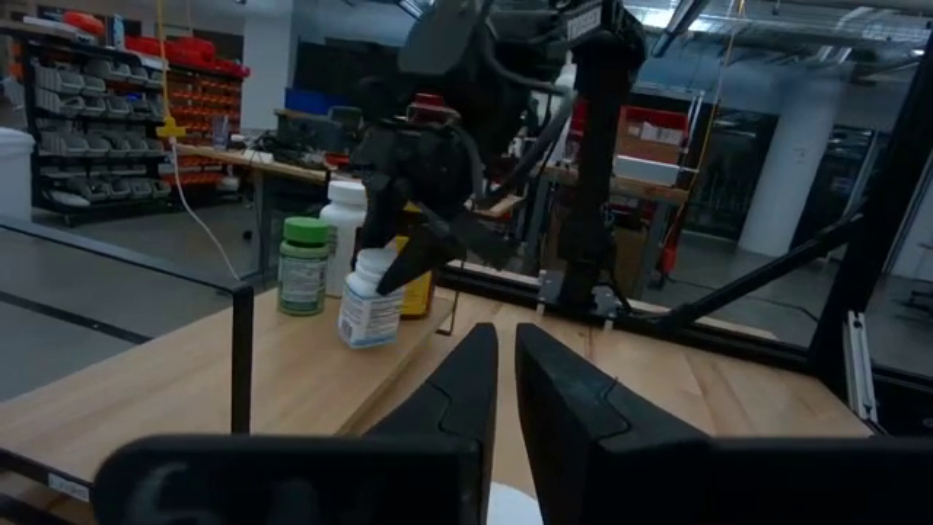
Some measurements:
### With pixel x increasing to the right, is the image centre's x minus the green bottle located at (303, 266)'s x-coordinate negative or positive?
Positive

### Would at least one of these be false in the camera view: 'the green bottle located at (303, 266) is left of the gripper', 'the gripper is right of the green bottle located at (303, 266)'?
No

